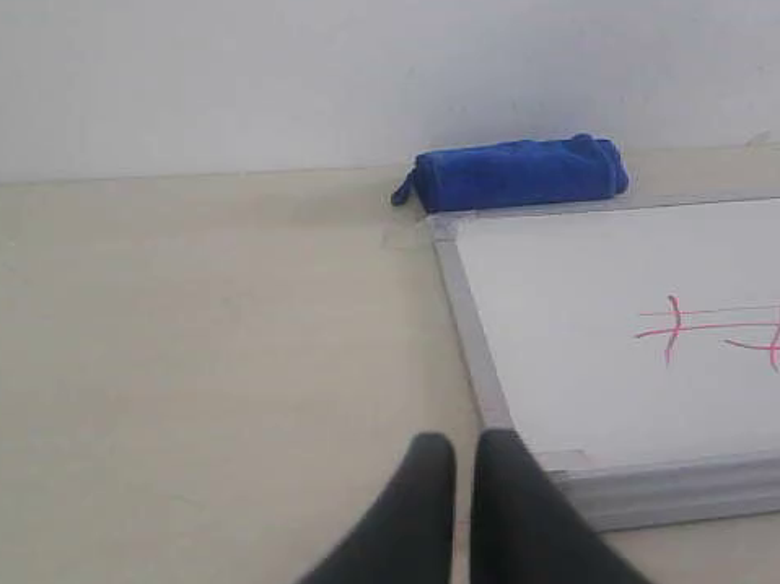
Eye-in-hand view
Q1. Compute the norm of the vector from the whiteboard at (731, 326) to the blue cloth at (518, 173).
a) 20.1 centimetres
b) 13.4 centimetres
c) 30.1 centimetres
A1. a)

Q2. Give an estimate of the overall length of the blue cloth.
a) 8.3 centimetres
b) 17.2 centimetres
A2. b)

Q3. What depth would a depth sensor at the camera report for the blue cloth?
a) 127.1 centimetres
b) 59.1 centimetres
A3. b)

